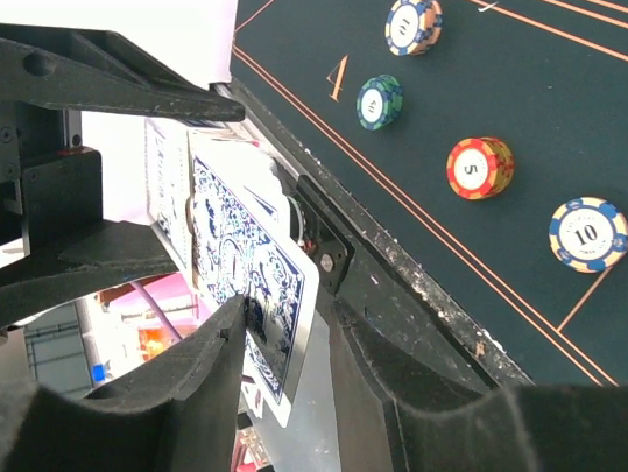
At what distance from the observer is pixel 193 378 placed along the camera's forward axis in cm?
8.0

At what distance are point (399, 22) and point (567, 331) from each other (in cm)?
24.2

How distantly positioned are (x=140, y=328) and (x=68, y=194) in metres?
0.59

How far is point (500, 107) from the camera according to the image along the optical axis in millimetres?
306

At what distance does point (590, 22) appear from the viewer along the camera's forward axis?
0.25m

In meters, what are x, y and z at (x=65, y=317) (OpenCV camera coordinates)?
(-1.473, 0.484, 2.617)

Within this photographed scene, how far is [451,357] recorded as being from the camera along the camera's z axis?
0.38 meters

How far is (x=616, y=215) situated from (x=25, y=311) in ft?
0.94

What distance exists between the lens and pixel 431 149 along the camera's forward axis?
36.1 centimetres

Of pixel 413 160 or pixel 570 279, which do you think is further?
pixel 413 160

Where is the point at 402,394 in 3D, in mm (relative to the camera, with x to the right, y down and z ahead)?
(14, 25, 72)

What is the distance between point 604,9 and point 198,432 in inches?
11.26

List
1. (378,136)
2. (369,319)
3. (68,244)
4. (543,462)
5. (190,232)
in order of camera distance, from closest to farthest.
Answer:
(543,462) → (190,232) → (68,244) → (378,136) → (369,319)

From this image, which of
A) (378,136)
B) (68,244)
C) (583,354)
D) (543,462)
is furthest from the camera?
(378,136)

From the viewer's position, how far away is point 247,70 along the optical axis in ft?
2.01

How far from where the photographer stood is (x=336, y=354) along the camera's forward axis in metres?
0.12

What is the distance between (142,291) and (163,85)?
327 mm

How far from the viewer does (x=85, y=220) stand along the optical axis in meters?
0.22

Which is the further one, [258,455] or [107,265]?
[258,455]

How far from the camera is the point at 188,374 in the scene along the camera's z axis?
0.08m

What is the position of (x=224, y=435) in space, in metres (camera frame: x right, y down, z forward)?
(-0.020, 0.043, 0.097)

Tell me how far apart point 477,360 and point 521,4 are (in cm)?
25.7

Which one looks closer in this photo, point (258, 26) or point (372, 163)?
point (372, 163)
